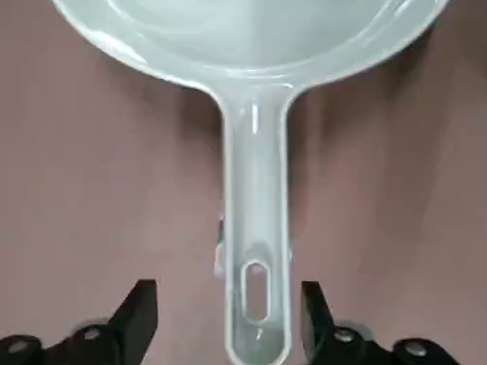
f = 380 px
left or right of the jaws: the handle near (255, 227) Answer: Right
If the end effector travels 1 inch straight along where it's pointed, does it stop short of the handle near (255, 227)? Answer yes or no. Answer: No
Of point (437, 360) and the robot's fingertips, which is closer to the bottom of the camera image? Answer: Point (437, 360)
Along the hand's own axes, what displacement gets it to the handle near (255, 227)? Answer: Right: 1.0 cm, up: 2.6 cm, forward: 1.4 cm
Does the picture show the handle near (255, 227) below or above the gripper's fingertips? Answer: Above
